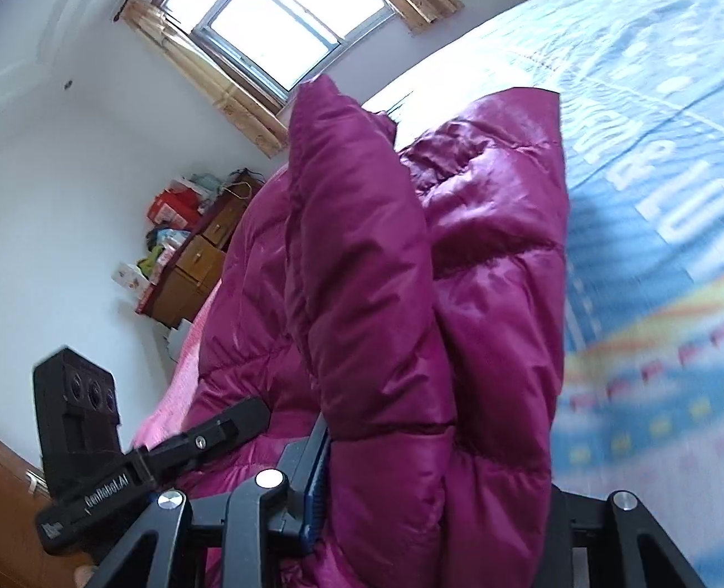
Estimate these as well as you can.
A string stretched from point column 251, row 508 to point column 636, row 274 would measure 16.7 centimeters.
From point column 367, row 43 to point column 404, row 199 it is 224.0 centimeters.
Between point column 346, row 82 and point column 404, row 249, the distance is 226.8 centimeters.
